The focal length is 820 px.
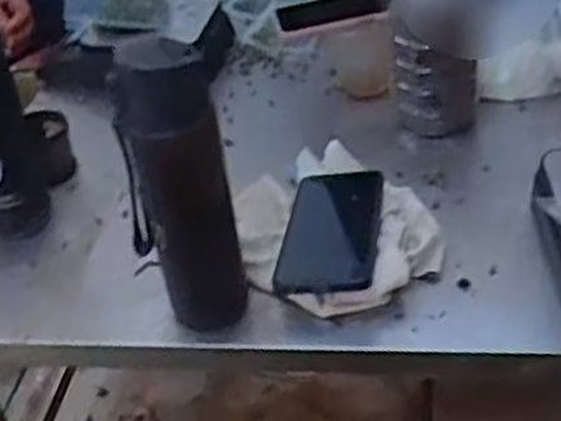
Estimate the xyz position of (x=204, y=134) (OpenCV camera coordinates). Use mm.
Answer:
(-53, -52, 569)

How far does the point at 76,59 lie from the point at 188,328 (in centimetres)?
49.4

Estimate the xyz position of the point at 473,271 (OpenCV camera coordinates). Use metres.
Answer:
(0.153, 0.048, 0.653)

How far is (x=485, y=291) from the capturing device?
639 mm

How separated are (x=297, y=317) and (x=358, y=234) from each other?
0.382 feet

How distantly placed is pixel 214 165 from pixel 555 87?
48.4cm

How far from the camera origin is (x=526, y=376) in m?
0.622

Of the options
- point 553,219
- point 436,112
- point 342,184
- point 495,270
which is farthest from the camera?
point 436,112

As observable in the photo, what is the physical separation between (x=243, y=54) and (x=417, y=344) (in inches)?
18.43

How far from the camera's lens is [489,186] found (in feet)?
2.479

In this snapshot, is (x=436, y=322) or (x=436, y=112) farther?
(x=436, y=112)

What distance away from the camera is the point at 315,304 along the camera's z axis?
2.071ft

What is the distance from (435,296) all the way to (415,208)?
0.097m

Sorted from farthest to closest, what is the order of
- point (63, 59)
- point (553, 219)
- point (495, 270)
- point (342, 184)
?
point (63, 59), point (342, 184), point (495, 270), point (553, 219)

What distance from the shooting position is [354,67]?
2.678ft

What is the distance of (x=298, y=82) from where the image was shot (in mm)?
878

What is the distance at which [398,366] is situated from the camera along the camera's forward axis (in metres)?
0.620

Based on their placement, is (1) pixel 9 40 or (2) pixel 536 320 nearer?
(2) pixel 536 320

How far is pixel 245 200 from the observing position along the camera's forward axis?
699 millimetres

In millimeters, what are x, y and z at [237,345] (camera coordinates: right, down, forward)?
(-33, 102, 627)

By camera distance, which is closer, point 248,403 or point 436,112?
point 436,112

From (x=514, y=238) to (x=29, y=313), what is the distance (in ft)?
1.311

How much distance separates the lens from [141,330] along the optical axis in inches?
25.29
